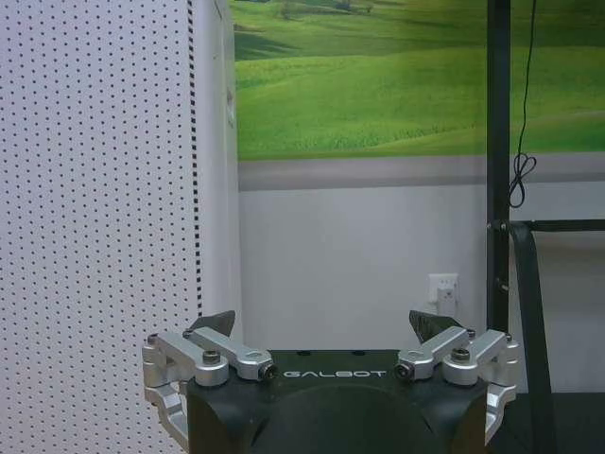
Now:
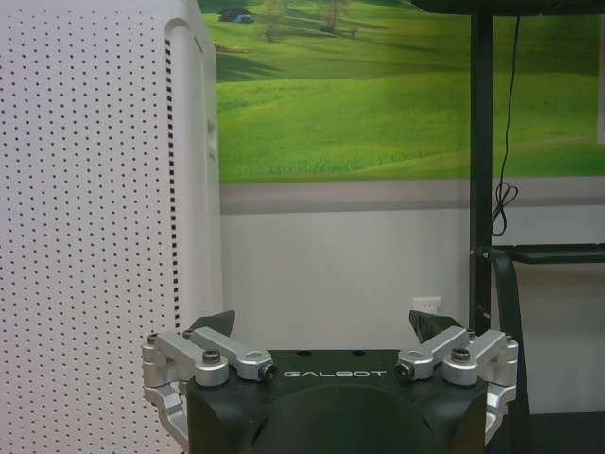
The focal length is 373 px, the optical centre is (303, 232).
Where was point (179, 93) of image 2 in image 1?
[200, 51]
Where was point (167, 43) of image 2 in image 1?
[189, 3]
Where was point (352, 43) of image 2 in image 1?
[367, 19]
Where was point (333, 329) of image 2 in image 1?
[349, 306]
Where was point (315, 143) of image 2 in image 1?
[330, 119]
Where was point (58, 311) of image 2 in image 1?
[84, 266]
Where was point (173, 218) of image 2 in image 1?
[195, 174]
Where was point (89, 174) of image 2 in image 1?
[114, 131]
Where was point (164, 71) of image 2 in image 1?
[187, 30]
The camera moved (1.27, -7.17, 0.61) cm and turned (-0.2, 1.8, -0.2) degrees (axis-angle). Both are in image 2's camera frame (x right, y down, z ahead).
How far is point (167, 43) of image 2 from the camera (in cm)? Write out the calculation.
In image 1: (189, 3)
Lens distortion: small
Corrected for the turn = (189, 3) rotated by (0.2, -1.8, 0.2) degrees = (177, -2)
Shift in y = -2 − 43 = -45 px
Pixels from centre = -2 − 232 = -234 px
Depth = (focal length × move down − pixels from centre × move ahead) / shift = (373 × (-7.17) − (-234) × 0.61) / (-45) = (-2674.41 − (-142.74)) / (-45) = -2531.67 / (-45) = 56.3 cm
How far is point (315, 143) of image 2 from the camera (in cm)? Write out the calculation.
In image 1: (330, 119)
Lens distortion: small
Corrected for the turn = (330, 119) rotated by (0.2, -1.8, 0.2) degrees = (319, 118)
Shift in y = 118 − 143 = -25 px
Pixels from centre = 118 − 232 = -114 px
Depth = (focal length × move down − pixels from centre × move ahead) / shift = (373 × (-7.17) − (-114) × 0.61) / (-25) = (-2674.41 − (-69.54)) / (-25) = -2604.87 / (-25) = 104.2 cm
